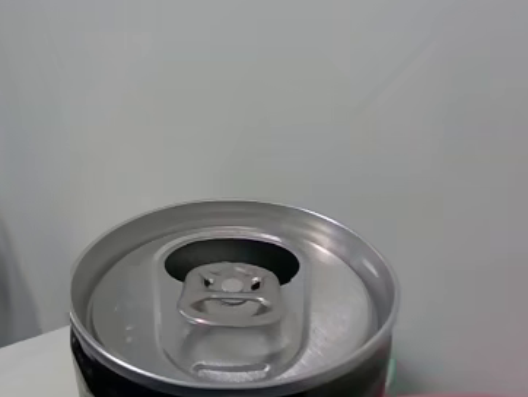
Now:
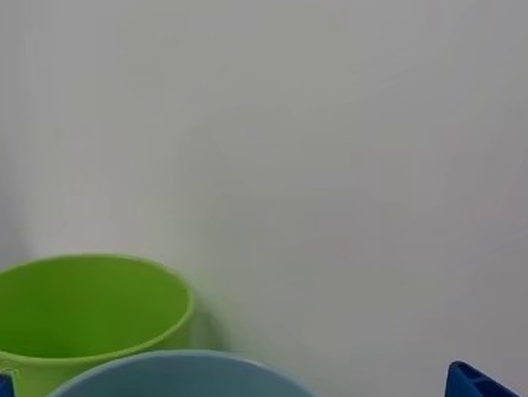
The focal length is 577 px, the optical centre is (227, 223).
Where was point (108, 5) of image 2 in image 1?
[140, 70]
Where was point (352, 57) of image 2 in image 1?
[336, 76]
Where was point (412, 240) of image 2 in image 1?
[399, 193]
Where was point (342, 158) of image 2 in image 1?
[342, 148]
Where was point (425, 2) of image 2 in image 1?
[378, 31]
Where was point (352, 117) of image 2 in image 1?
[344, 117]
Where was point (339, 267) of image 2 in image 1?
[353, 228]
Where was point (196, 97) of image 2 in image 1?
[225, 127]
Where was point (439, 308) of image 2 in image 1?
[426, 236]
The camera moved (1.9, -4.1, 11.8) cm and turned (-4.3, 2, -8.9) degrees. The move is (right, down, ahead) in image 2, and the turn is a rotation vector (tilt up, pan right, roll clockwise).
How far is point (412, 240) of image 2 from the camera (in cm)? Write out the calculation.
Same point in image 1: (399, 193)
Lens distortion: small
Corrected for the turn = (399, 193) rotated by (4.3, -2, 8.9) degrees = (384, 175)
Shift in y = 175 - 240 = -65 px
Pixels from centre = 175 - 223 = -48 px
Depth = (focal length × move down - pixels from centre × move ahead) / shift = (577 × (-4.1) - (-48) × 11.8) / (-65) = (-2365.7 - (-566.4)) / (-65) = -1799.3 / (-65) = 27.7 cm
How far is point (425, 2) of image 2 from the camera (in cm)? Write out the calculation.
Same point in image 1: (378, 31)
Lens distortion: small
Corrected for the turn = (378, 31) rotated by (4.3, -2, 8.9) degrees = (392, 9)
Shift in x = 392 - 425 = -33 px
Pixels from centre = 392 - 227 = 165 px
Depth = (focal length × move right - pixels from centre × move ahead) / shift = (577 × 1.9 - 165 × 11.8) / (-33) = (1096.3 - 1947) / (-33) = -850.7 / (-33) = 25.8 cm
